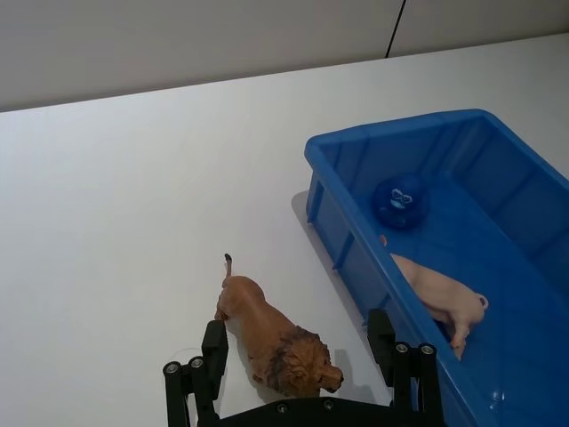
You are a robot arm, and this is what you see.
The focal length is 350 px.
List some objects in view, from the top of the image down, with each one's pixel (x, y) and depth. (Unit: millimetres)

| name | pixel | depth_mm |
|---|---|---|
| blue ball | [402, 201] | 270 |
| blue plastic bin | [497, 224] | 305 |
| pink pig figurine | [448, 301] | 226 |
| brown lion figurine | [290, 359] | 159 |

